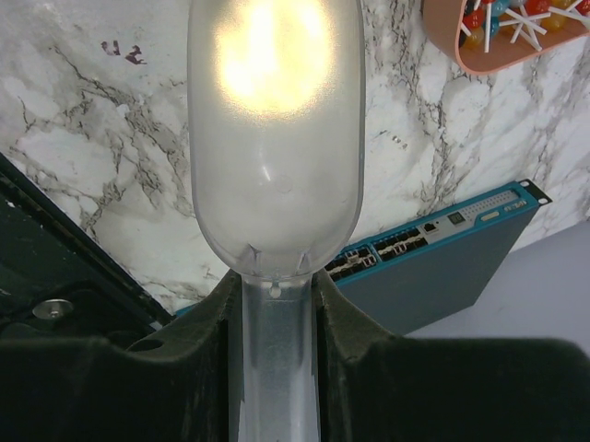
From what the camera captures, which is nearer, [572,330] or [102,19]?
[102,19]

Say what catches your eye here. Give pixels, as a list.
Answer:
- clear plastic scoop (273, 138)

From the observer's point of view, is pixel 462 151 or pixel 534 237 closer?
pixel 462 151

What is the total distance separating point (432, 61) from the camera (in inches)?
10.55

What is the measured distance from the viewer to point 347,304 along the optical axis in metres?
0.106

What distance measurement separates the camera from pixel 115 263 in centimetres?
30.7

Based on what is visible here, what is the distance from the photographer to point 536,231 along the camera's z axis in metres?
0.626

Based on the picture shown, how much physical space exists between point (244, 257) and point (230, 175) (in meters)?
0.029

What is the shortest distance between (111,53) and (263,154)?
12.8 cm

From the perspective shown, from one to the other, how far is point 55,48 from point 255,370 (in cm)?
18.2

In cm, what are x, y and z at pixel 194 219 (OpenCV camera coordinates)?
(-8.6, -0.3, 30.3)

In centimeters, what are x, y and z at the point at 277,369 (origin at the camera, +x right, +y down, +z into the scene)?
(-0.7, 5.1, 12.4)

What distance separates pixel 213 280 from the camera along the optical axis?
12.2 centimetres

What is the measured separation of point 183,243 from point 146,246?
0.103 ft

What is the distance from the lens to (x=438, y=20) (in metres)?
0.216

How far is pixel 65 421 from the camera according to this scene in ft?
0.140

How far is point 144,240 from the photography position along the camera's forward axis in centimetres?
30.0

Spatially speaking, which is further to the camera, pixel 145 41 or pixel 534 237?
pixel 534 237
